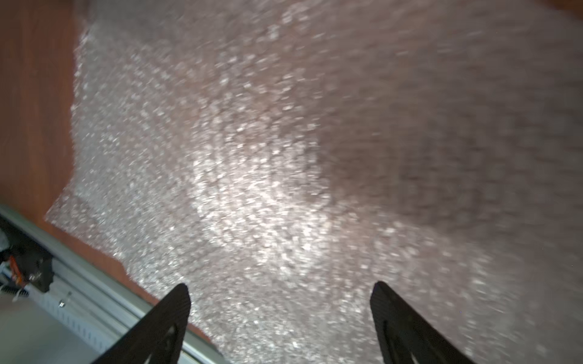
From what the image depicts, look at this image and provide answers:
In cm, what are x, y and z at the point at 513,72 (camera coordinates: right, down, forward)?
(10.9, -4.7, 9.6)

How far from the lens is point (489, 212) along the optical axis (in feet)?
0.372

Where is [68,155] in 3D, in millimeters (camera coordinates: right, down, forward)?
(-212, -22, 202)

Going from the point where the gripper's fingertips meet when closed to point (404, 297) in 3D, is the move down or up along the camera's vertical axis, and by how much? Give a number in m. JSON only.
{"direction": "down", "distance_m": 0.026}

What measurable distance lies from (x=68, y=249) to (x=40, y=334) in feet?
0.718

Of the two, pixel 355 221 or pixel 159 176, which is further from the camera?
pixel 159 176

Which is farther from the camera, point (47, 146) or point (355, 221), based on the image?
point (47, 146)

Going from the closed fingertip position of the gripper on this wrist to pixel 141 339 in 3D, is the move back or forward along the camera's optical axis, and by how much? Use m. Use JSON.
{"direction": "back", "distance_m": 0.031}

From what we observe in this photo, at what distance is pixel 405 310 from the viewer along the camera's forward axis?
7.4 centimetres

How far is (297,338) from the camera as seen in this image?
178 mm

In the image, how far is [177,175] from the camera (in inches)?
6.58

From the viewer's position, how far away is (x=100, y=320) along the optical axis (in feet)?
0.906

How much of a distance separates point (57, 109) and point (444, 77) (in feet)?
1.001

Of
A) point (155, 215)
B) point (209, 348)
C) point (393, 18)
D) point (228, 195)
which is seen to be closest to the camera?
point (393, 18)

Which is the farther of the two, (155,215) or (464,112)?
(155,215)

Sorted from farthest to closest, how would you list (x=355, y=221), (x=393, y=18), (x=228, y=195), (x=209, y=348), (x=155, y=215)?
(x=209, y=348)
(x=155, y=215)
(x=228, y=195)
(x=355, y=221)
(x=393, y=18)

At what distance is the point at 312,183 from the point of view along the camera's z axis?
5.43 inches

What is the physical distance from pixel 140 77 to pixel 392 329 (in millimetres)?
209

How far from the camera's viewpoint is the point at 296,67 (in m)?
0.121

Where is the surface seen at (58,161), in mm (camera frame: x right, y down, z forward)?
(-231, -17, 210)

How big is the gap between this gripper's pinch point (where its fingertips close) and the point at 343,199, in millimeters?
68

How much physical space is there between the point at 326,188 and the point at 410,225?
5.6 cm

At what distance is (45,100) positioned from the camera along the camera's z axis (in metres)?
0.191

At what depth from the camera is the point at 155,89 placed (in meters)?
0.152

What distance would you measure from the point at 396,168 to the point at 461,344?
0.405 ft

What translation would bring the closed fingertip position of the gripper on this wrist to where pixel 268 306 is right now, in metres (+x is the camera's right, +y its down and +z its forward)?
(-0.012, 0.053, 0.083)

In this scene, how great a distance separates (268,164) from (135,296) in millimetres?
232
